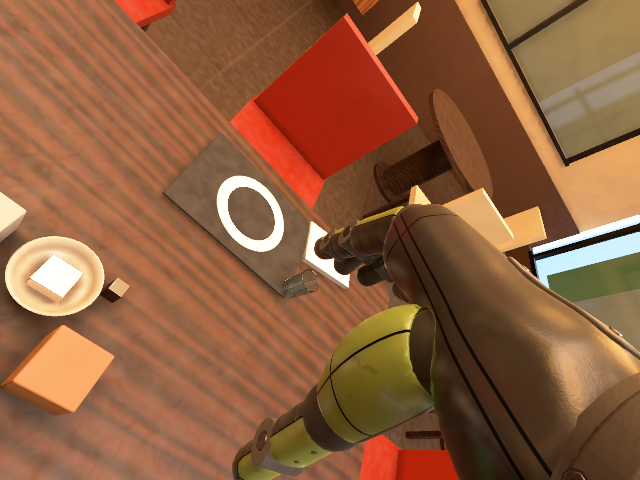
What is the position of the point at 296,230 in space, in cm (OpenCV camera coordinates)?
(-6.4, -2.6, 99.2)

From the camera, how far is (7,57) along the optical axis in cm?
61.6

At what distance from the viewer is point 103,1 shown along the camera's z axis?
800mm

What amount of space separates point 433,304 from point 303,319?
838 mm

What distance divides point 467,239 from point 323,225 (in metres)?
1.000

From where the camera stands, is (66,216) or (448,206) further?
(448,206)

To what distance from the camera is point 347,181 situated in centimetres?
290.1

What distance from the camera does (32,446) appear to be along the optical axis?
47.5cm

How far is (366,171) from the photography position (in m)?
3.203

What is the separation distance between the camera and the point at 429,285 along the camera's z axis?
0.101 meters

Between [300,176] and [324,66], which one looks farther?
[300,176]

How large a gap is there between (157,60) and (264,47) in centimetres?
208.8

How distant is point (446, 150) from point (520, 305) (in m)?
2.729

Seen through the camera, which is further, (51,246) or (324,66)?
(324,66)

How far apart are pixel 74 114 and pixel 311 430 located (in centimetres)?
76.5

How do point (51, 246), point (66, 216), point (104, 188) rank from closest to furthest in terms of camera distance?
1. point (51, 246)
2. point (66, 216)
3. point (104, 188)

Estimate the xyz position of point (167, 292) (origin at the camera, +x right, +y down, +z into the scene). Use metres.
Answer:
(-0.283, 0.098, 0.679)

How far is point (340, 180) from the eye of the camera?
9.276 feet

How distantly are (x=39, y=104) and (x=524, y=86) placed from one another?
472.7cm

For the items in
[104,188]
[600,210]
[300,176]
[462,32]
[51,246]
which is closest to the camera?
[51,246]

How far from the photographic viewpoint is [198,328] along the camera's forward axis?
2.294 ft

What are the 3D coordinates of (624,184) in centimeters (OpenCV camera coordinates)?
(386.4, -70.4, 463.5)

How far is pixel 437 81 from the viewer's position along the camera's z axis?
4.326 metres
